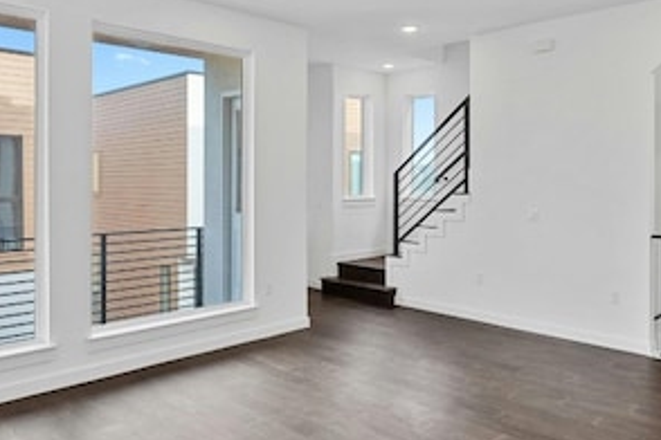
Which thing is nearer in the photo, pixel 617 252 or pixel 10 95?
pixel 10 95

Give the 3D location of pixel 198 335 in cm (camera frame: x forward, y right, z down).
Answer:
(543, -115, 101)

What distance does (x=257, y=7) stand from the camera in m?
5.36

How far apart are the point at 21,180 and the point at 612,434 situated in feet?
14.3

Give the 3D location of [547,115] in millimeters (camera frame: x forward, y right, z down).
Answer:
(5825, 2191, -1061)

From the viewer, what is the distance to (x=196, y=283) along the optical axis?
226 inches

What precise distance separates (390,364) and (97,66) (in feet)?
11.1

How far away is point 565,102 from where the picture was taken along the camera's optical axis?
567cm

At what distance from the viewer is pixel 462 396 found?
14.1ft

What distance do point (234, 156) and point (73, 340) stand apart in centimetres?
219

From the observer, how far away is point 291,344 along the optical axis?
567 cm

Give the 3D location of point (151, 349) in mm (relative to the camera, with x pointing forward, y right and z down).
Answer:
(5107, -1466, 1052)

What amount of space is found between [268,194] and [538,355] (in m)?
2.89

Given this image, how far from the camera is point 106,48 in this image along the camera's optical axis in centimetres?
481

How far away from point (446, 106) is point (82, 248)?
207 inches

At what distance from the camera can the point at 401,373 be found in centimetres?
481

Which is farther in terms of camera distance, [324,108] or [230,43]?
[324,108]

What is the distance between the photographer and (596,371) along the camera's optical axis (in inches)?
189

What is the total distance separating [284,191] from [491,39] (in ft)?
9.11

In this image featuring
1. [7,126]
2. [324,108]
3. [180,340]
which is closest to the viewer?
[7,126]

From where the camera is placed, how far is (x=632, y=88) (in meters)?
5.17

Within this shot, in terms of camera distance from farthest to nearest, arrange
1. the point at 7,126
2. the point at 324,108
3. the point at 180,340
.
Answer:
the point at 324,108 → the point at 180,340 → the point at 7,126
